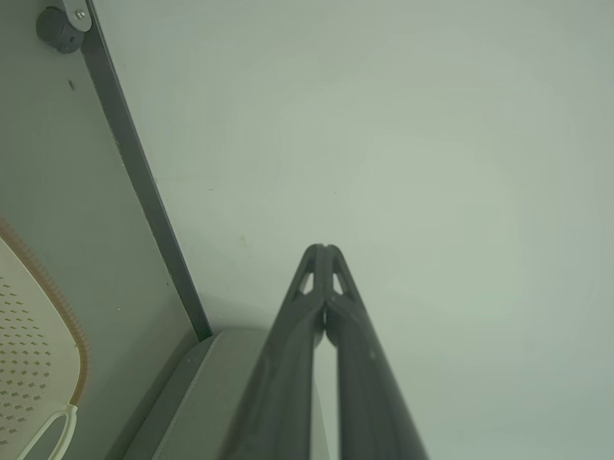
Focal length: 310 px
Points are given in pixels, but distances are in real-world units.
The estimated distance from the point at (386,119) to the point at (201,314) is 66.2 cm.
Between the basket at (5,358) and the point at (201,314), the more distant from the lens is the point at (201,314).
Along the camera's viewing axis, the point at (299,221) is 66.1 cm out.
